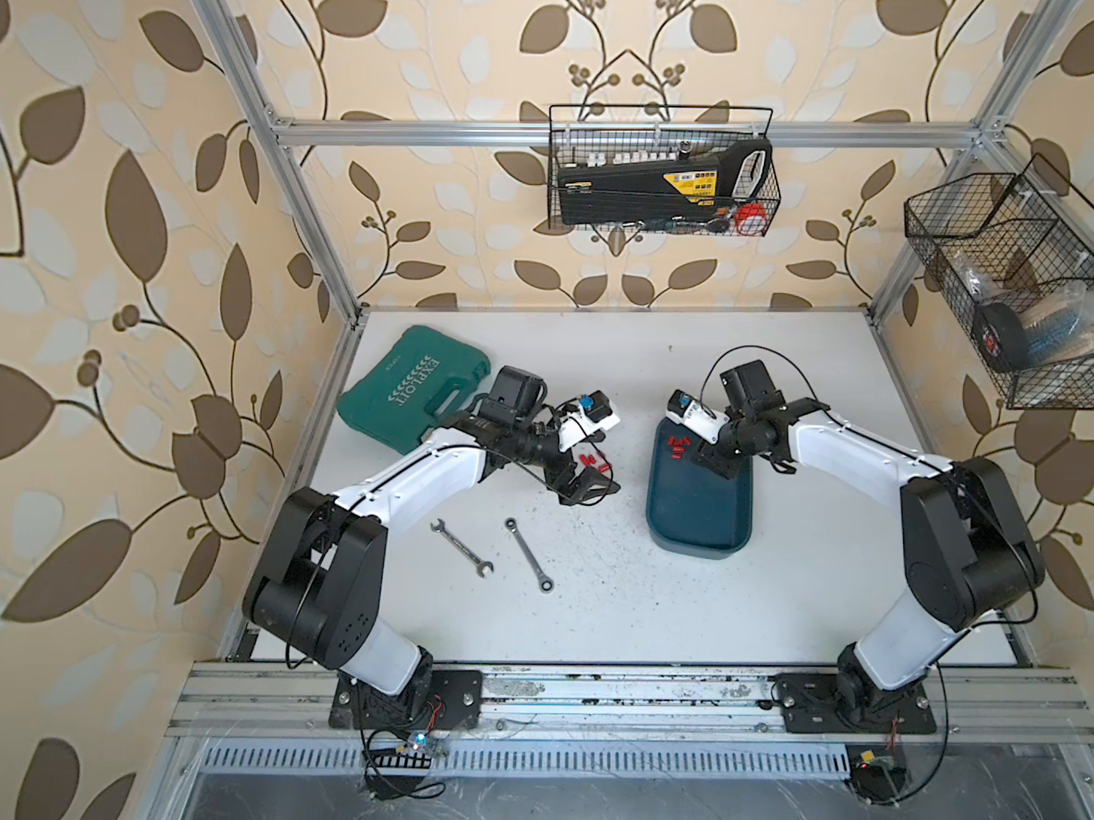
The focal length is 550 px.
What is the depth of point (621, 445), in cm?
102.1
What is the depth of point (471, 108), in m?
0.922
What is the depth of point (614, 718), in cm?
74.4
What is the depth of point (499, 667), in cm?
78.6
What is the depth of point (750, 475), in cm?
90.8
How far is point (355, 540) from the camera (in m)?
0.448
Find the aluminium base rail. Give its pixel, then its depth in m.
(519, 709), 0.755 m
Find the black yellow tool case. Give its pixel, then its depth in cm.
(695, 186), 84.9 cm
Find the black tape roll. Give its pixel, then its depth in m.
(1001, 337), 0.679 m
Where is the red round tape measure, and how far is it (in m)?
(750, 217), 0.877 m
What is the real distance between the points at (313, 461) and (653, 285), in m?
0.766
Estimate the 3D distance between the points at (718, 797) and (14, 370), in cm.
91.9
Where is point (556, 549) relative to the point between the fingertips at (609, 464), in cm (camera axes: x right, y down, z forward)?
-8.3, 14.9, 6.3
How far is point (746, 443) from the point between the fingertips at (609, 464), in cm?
20.0
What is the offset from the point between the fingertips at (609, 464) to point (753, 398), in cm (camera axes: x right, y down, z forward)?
19.1, -10.3, -8.0
